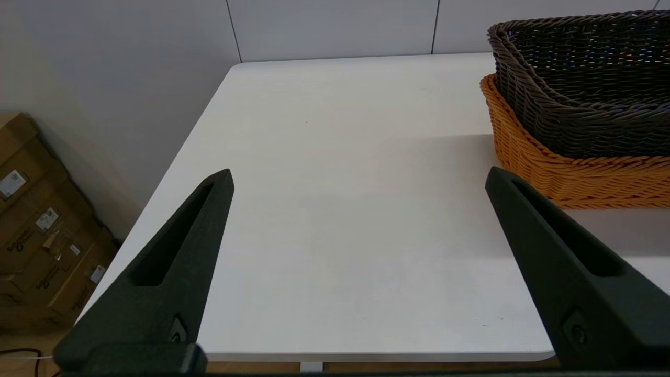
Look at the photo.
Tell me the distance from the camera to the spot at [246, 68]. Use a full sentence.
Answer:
The camera is separated from the spot at [246, 68] by 26.3 in.
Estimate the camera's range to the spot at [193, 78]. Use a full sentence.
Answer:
The estimated depth of the spot at [193, 78] from the camera is 28.8 in.
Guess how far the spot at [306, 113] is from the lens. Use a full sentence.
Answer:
The z-distance from the camera to the spot at [306, 113] is 21.0 in.
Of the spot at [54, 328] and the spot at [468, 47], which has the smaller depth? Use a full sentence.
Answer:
For the spot at [54, 328] versus the spot at [468, 47], closer to the camera is the spot at [468, 47].
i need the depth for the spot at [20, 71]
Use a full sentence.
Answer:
The estimated depth of the spot at [20, 71] from the camera is 29.7 in.
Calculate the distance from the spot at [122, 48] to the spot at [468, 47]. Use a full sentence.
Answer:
The segment joining the spot at [122, 48] and the spot at [468, 47] has a length of 27.9 in.
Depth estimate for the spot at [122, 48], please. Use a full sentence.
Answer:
From the lens, the spot at [122, 48] is about 27.2 in away.
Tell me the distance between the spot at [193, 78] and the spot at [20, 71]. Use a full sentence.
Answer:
The spot at [193, 78] and the spot at [20, 71] are 15.8 in apart.
